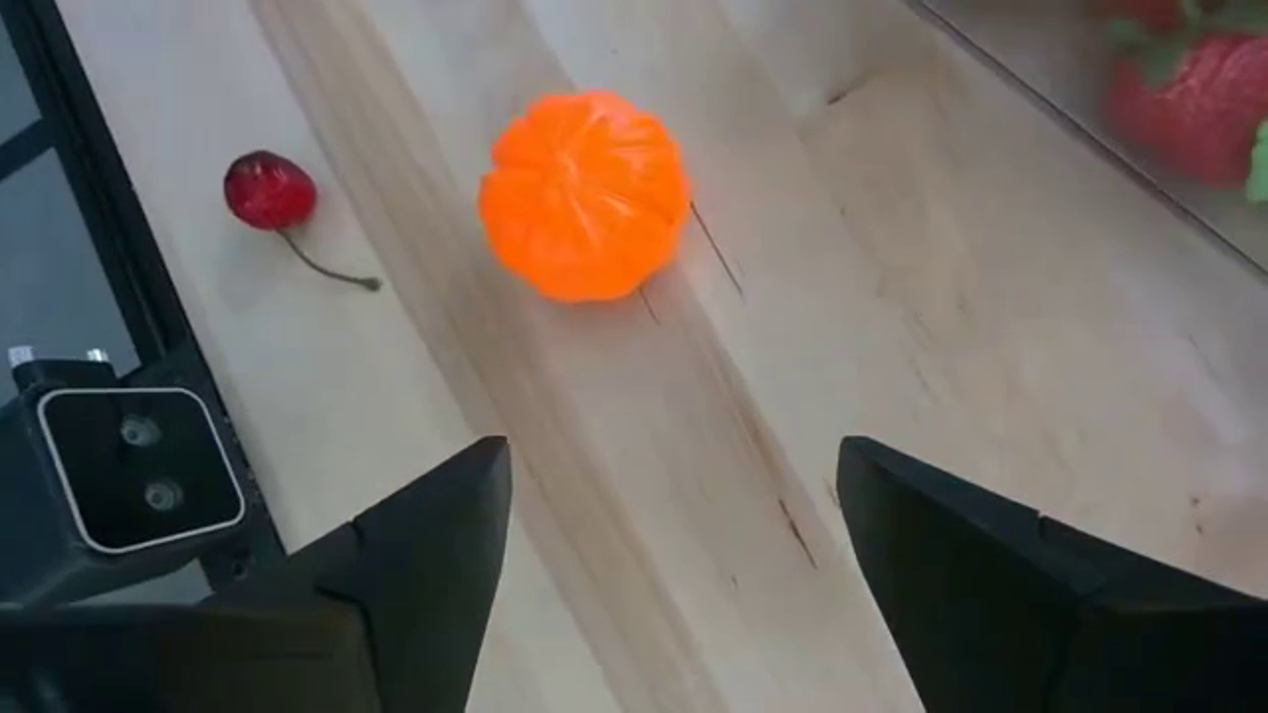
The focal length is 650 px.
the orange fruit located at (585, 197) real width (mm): 49
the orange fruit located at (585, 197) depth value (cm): 14.5
